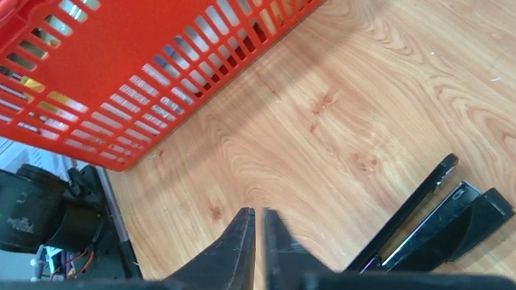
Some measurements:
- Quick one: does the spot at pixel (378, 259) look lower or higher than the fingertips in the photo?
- In the photo, the spot at pixel (378, 259) appears lower than the fingertips.
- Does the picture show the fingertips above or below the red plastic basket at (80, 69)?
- The fingertips appear below the red plastic basket at (80, 69) in the picture.
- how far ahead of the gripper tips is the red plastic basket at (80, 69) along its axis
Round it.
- The red plastic basket at (80, 69): 9in.
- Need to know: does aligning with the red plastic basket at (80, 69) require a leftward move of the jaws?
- yes
